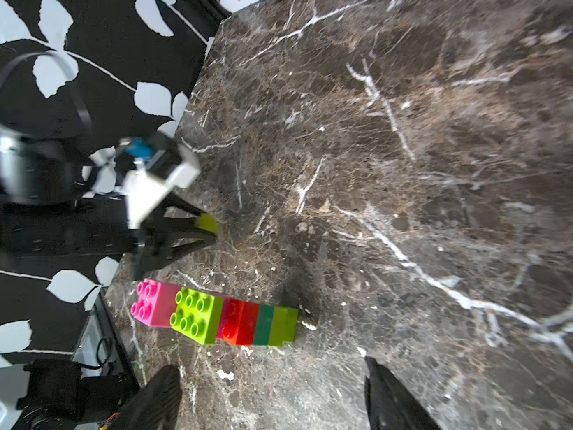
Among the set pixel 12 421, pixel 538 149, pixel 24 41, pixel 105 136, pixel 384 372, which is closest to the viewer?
pixel 384 372

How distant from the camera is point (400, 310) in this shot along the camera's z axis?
0.777ft

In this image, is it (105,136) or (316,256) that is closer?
(316,256)

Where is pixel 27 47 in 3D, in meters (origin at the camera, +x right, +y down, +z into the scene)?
(-0.498, -0.300, 0.502)

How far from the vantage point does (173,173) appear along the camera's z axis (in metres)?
0.26

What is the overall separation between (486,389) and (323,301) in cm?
13.6

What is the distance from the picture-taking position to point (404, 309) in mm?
236

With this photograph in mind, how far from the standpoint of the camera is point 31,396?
0.35m

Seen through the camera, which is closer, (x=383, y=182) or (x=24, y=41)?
(x=383, y=182)

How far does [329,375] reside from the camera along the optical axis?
25.6cm

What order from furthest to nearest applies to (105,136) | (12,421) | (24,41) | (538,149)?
(105,136), (24,41), (12,421), (538,149)

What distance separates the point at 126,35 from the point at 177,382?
0.74m

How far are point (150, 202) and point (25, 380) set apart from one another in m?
0.33

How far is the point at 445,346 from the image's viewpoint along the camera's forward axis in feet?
0.69

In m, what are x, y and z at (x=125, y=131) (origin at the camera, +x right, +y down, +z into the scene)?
(-0.389, -0.186, 0.644)

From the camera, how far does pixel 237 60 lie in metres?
0.57

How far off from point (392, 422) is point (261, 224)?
30.9 centimetres

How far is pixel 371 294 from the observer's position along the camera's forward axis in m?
0.26

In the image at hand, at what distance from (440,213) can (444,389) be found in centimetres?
12.5

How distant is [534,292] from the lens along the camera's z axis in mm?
191

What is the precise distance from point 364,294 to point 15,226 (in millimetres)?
313

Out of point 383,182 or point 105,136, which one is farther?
point 105,136

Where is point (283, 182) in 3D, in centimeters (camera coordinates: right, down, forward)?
(-0.6, -4.0, 37.2)
